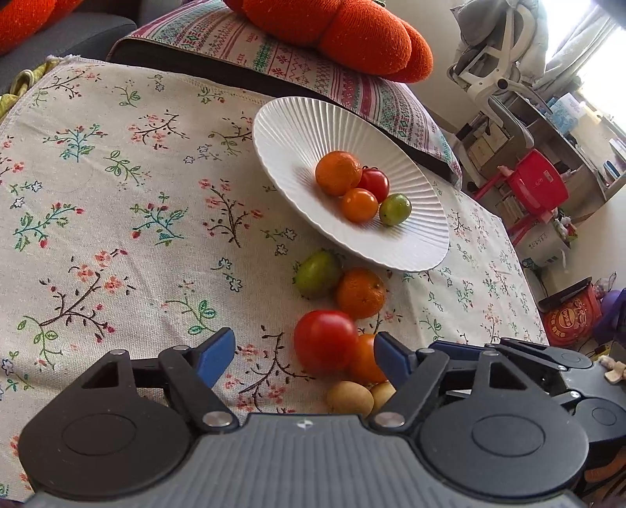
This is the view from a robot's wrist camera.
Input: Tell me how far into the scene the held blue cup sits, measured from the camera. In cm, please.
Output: not in this picture
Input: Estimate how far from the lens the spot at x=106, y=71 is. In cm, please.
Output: 19.1 cm
